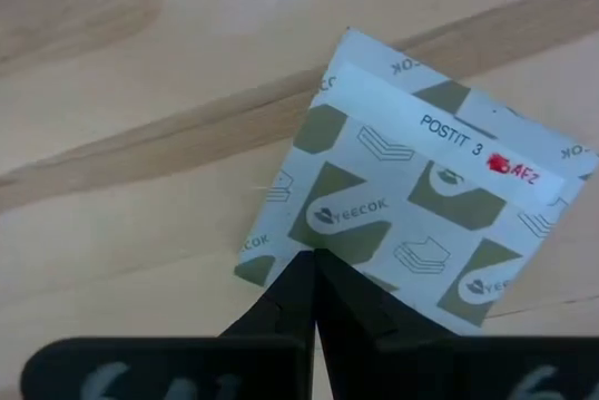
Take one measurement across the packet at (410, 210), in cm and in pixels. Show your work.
True size ≈ 7.7 cm
Endpoints: (291, 150), (522, 267)
Size in the image = sqrt((522 - 291)^2 + (267 - 150)^2) = 259 px
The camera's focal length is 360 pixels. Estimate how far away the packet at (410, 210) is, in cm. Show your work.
Depth = focal length * true size / size in the image = 360 * 7.7 / 259 = 10.7 cm
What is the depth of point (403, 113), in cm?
9.7
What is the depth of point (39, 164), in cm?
10.8
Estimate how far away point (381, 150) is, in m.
0.100
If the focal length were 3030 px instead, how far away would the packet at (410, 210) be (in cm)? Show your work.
Depth = focal length * true size / size in the image = 3030 * 7.7 / 259 = 90.1 cm
